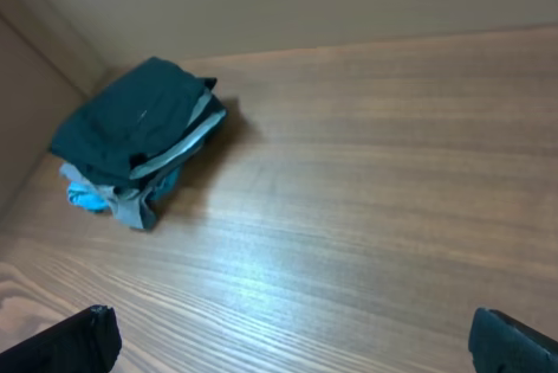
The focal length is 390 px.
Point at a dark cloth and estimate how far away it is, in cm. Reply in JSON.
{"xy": [128, 124], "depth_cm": 66.0}
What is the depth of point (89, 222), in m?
0.706
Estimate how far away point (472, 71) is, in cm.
55.9
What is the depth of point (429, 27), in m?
0.618
